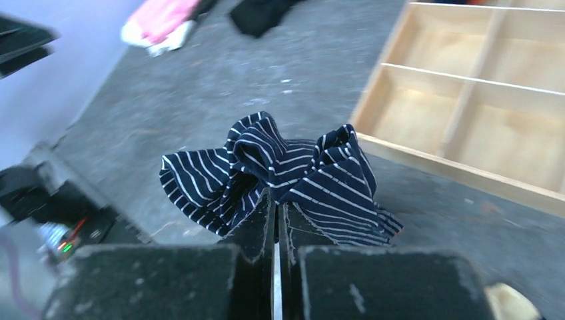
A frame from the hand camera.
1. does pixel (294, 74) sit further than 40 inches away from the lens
Nope
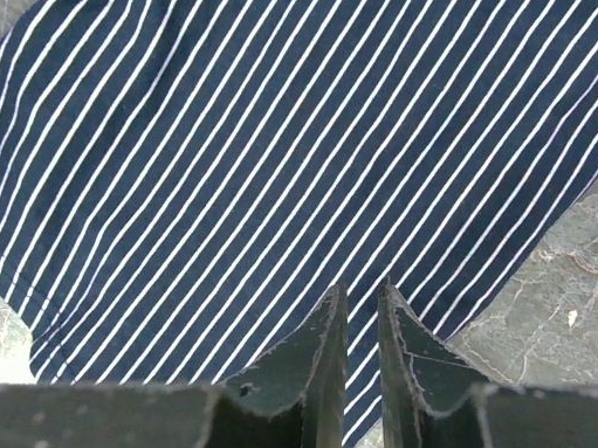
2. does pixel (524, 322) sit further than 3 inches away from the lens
Yep
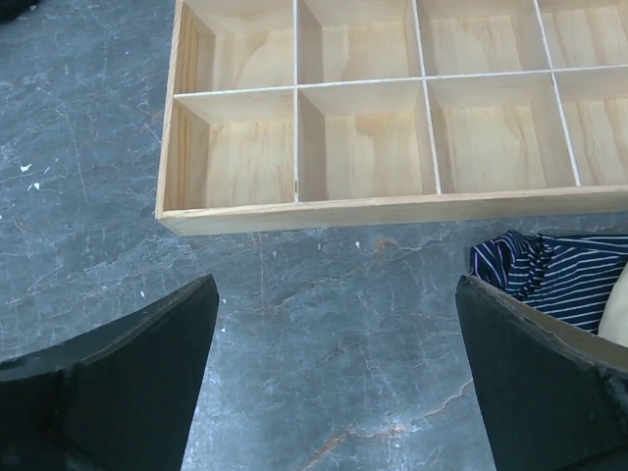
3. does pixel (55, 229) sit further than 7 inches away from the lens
Yep
